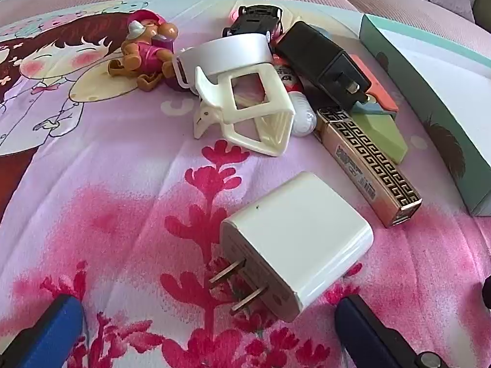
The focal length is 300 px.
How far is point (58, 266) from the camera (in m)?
0.113
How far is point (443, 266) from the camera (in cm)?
10.9
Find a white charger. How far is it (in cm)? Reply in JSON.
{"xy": [299, 240], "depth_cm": 9.4}
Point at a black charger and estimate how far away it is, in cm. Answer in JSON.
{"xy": [330, 64], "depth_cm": 13.6}
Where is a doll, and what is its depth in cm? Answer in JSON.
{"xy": [145, 54], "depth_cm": 18.0}
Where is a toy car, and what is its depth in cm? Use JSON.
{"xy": [255, 18], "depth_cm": 20.2}
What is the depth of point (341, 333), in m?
0.094
